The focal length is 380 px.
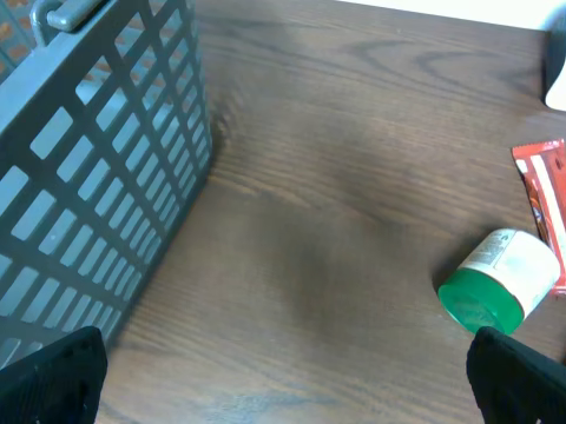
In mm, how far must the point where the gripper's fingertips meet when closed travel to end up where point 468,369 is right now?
48

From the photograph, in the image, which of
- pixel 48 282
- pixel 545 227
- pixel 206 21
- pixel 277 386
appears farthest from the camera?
pixel 206 21

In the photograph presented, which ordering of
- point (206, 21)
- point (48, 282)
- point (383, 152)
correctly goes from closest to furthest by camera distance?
point (48, 282)
point (383, 152)
point (206, 21)

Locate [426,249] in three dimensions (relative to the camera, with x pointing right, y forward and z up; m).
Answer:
(0.148, 0.394, -0.038)

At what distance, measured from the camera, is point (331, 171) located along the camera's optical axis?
17.27 inches

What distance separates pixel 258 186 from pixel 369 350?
0.21m

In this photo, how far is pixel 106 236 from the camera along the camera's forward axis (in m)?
0.26

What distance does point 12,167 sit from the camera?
6.57 inches

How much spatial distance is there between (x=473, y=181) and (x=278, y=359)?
0.932ft

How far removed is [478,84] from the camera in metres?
0.48

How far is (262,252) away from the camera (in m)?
0.40

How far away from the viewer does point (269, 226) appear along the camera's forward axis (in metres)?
0.41

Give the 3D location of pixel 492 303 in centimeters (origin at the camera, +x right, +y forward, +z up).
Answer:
(16.9, 30.6, -7.4)

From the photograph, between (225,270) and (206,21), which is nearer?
(225,270)

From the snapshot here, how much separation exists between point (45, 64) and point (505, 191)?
17.02 inches

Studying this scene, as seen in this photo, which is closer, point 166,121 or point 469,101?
point 166,121

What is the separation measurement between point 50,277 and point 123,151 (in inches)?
3.39

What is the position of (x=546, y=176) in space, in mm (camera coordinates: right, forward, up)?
(281, 405, 38)

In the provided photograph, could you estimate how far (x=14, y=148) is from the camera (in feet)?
0.54

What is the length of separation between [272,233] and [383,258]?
117mm

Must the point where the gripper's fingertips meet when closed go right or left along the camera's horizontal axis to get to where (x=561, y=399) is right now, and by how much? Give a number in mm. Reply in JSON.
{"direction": "right", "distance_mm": 48}

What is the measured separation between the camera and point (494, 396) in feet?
0.28

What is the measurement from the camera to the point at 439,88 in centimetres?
48.4

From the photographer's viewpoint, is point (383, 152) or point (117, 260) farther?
point (383, 152)

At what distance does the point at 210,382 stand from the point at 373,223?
22.5 centimetres

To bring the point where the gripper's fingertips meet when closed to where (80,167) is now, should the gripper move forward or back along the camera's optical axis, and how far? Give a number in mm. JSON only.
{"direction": "forward", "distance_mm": 114}

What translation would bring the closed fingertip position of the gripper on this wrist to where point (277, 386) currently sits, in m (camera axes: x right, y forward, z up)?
(-0.004, 0.249, -0.124)
